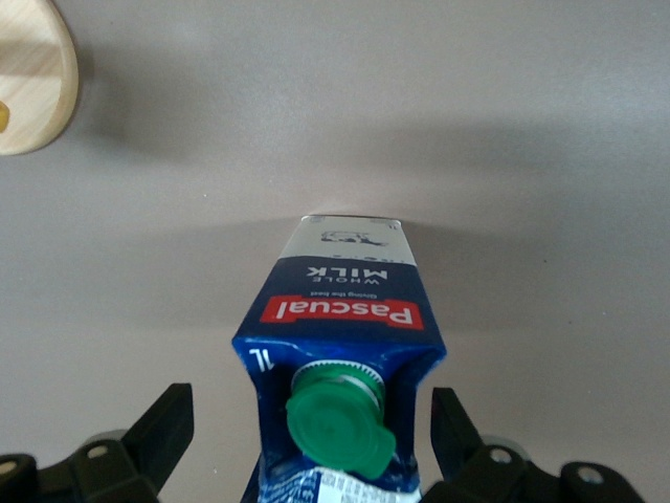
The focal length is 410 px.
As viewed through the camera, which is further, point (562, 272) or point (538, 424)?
point (538, 424)

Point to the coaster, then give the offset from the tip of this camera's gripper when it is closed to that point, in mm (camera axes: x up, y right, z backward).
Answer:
(37, 74), offset (187, -197, -112)

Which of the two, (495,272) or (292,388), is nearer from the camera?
(292,388)

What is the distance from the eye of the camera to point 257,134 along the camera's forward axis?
29.4 cm

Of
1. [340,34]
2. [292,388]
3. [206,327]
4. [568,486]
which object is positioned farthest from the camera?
[206,327]

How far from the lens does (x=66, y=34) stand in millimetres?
276

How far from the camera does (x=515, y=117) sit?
0.928 ft

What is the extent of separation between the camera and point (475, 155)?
0.957ft

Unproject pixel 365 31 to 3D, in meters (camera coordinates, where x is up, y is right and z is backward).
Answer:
(0.150, 0.019, -0.271)

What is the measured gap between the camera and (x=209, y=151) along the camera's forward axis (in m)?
0.299

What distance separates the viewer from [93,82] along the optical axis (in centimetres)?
28.8

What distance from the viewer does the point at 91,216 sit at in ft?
1.044

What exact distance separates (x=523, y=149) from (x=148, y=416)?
0.282 meters

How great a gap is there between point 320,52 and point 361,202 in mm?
107

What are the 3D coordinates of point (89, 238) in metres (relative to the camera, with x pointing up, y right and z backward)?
(0.014, -0.200, -0.324)

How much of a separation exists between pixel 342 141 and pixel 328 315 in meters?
0.178

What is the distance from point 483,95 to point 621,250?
0.160 metres

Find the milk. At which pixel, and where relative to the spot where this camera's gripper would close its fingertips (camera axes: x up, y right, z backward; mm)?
(340,346), offset (33, 11, 32)

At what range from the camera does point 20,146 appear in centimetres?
29.0
